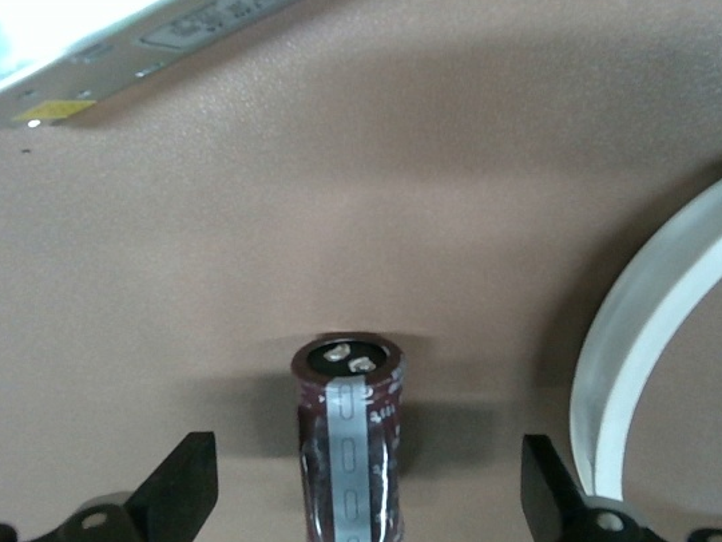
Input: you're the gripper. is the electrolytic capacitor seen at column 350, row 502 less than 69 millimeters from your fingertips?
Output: Yep.
